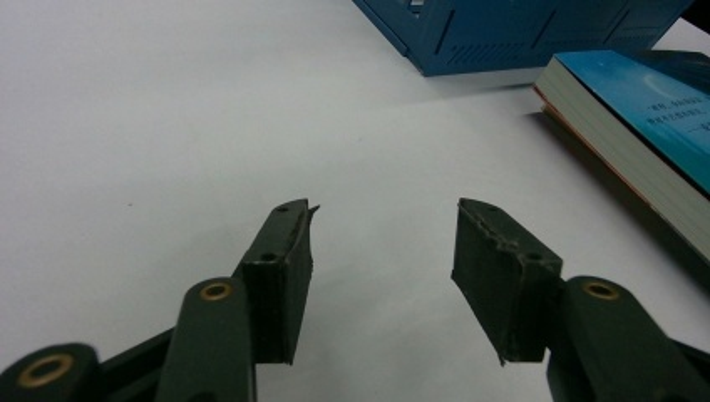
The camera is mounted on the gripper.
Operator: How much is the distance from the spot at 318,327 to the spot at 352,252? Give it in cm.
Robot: 3.1
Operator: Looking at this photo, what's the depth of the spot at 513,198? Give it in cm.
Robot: 17.4
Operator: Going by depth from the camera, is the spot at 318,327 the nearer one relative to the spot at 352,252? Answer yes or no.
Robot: yes
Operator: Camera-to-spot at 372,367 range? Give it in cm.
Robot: 11.2
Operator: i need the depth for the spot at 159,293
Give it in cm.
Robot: 11.2
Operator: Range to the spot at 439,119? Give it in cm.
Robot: 20.1
